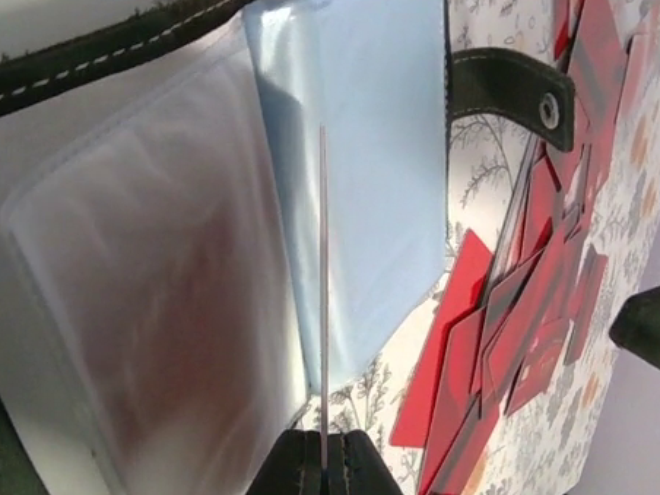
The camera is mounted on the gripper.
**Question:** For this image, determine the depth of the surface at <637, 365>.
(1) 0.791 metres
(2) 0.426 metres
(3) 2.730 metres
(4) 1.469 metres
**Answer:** 1

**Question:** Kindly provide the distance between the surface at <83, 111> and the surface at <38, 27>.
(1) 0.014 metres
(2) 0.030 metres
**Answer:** 1

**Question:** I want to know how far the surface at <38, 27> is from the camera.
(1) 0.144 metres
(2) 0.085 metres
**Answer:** 2

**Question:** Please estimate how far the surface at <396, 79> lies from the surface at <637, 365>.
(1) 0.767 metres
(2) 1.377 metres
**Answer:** 1

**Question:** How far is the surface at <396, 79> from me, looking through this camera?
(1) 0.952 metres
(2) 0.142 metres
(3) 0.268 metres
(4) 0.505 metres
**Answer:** 2

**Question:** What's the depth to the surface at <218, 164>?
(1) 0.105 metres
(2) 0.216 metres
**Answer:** 1

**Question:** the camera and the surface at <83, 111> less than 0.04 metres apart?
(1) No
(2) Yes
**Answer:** 1

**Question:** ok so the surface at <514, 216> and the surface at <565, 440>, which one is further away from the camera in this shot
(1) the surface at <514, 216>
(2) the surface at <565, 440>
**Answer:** 2

